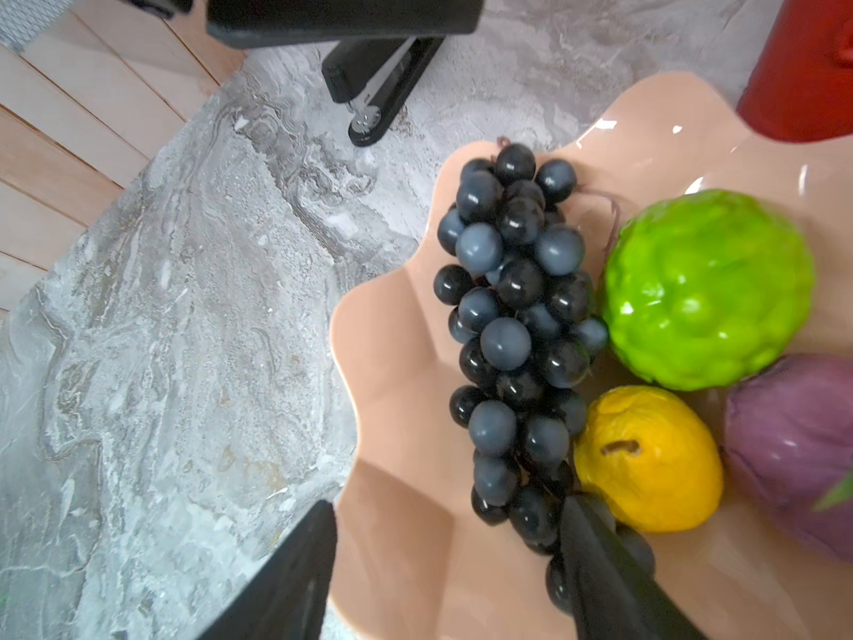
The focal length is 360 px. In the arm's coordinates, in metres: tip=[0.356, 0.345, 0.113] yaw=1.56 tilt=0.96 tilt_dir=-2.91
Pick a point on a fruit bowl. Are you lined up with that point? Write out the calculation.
Fruit bowl: at (394, 343)
Spot straight below the gripper: (484, 511)
Gap right in the picture ≈ -0.040 m
Gap up in the picture ≈ 0.070 m
Picture right, in the arm's axes = (cos(yaw), sin(yaw)) = (cos(1.56), sin(1.56)) = (0.011, 1.000)
Picture up, in the arm's axes = (-sin(yaw), cos(yaw)) = (-1.000, 0.011)
Move = gap right × picture right + gap up × picture up = -0.040 × (0.011, 1.000) + 0.070 × (-1.000, 0.011) = (-0.070, -0.039) m
New position = tip + move = (0.356, 0.345) + (-0.070, -0.039) = (0.286, 0.306) m
Length of the move = √((-0.070)² + (-0.039)²) = 0.080 m
Lined up (within 0.02 m)? 0.080 ≥ 0.02, so no
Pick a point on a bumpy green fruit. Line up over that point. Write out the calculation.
Bumpy green fruit: at (705, 287)
Spot straight below the gripper: (484, 511)
Gap right in the picture ≈ 0.081 m
Gap up in the picture ≈ 0.059 m
Picture right, in the arm's axes = (cos(yaw), sin(yaw)) = (cos(1.56), sin(1.56)) = (0.011, 1.000)
Picture up, in the arm's axes = (-sin(yaw), cos(yaw)) = (-1.000, 0.011)
Move = gap right × picture right + gap up × picture up = 0.081 × (0.011, 1.000) + 0.059 × (-1.000, 0.011) = (-0.058, 0.082) m
New position = tip + move = (0.356, 0.345) + (-0.058, 0.082) = (0.298, 0.427) m
Length of the move = √((-0.058)² + 0.082²) = 0.100 m
Lined up before the move (within 0.02 m)? 0.100 ≥ 0.02, so no
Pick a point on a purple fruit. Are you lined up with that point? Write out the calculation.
Purple fruit: at (844, 454)
Spot straight below the gripper: (484, 511)
Gap right in the picture ≈ 0.105 m
Gap up in the picture ≈ 0.013 m
Picture right, in the arm's axes = (cos(yaw), sin(yaw)) = (cos(1.56), sin(1.56)) = (0.011, 1.000)
Picture up, in the arm's axes = (-sin(yaw), cos(yaw)) = (-1.000, 0.011)
Move = gap right × picture right + gap up × picture up = 0.105 × (0.011, 1.000) + 0.013 × (-1.000, 0.011) = (-0.012, 0.105) m
New position = tip + move = (0.356, 0.345) + (-0.012, 0.105) = (0.344, 0.450) m
Length of the move = √((-0.012)² + 0.105²) = 0.106 m
Lined up (within 0.02 m)? 0.106 ≥ 0.02, so no
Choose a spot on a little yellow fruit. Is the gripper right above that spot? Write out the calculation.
Little yellow fruit: at (650, 460)
Spot straight below the gripper: (484, 511)
Gap right in the picture ≈ 0.059 m
Gap up in the picture ≈ 0.015 m
Picture right, in the arm's axes = (cos(yaw), sin(yaw)) = (cos(1.56), sin(1.56)) = (0.011, 1.000)
Picture up, in the arm's axes = (-sin(yaw), cos(yaw)) = (-1.000, 0.011)
Move = gap right × picture right + gap up × picture up = 0.059 × (0.011, 1.000) + 0.015 × (-1.000, 0.011) = (-0.014, 0.059) m
New position = tip + move = (0.356, 0.345) + (-0.014, 0.059) = (0.342, 0.404) m
Length of the move = √((-0.014)² + 0.059²) = 0.061 m
Lined up (within 0.02 m)? 0.061 ≥ 0.02, so no
